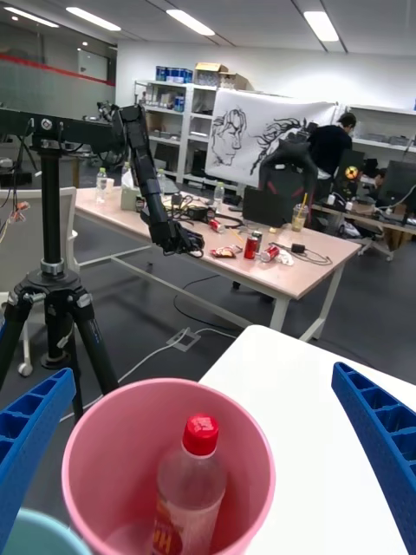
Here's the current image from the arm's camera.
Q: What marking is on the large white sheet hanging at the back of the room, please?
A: Black line drawings, including a face
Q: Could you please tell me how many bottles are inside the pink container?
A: There is one bottle inside the pink container.
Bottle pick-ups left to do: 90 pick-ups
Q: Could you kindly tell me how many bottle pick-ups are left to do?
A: There are 90 pick-ups left to do.
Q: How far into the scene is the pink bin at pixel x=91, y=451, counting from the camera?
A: Depth: 0.9 feet.
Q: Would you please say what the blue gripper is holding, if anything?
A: The gripper isn't holding anything; its blue jaws are open.
